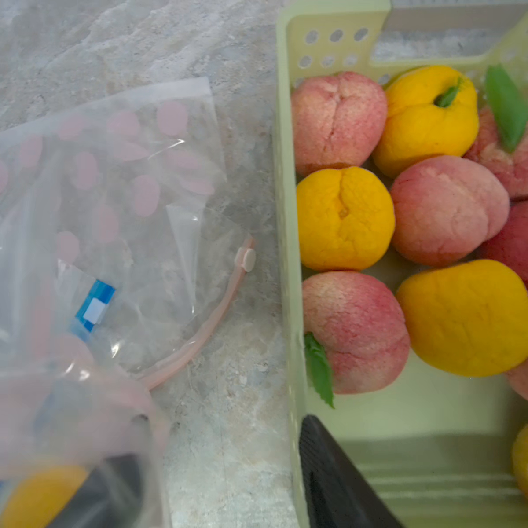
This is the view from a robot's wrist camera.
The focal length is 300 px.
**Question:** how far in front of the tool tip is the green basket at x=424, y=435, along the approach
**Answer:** 7.1 cm.

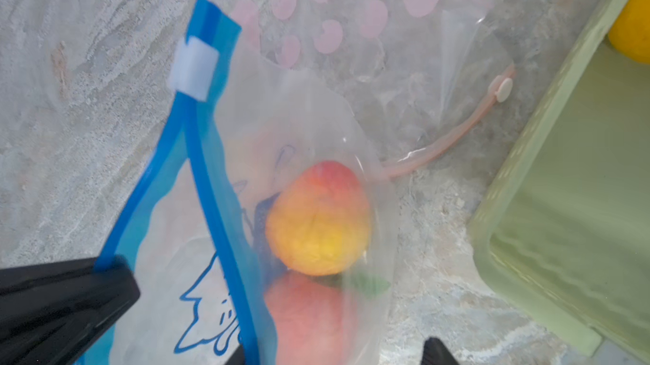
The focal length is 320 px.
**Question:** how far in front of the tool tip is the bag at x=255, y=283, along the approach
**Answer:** 0.6 cm.

